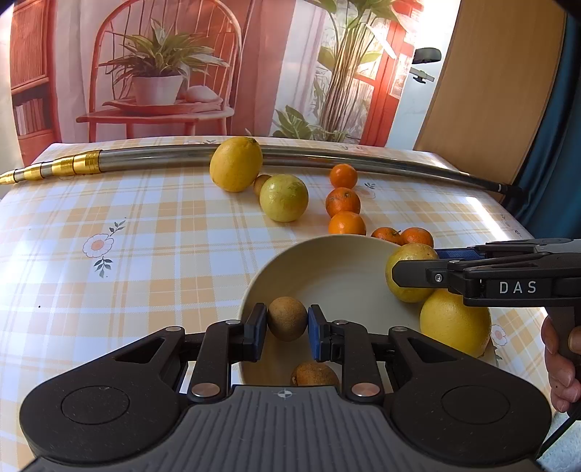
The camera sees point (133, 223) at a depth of 23.1 centimetres.
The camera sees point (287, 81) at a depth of 64.7 centimetres.
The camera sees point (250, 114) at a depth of 70.0 centimetres.
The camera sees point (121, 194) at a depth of 26.2 centimetres.
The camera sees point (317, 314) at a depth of 12.7 centimetres.
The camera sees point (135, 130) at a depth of 63.7 centimetres.
